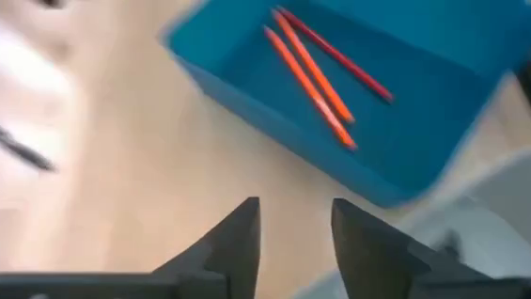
The distance separating the blue tray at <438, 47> from the fingertips is 28.5 cm.
To be level with the white bin at <503, 216>, the gripper must still advance 10.4 cm.
Aligning the TCP with the white bin at <503, 216> requires a shift to the right.
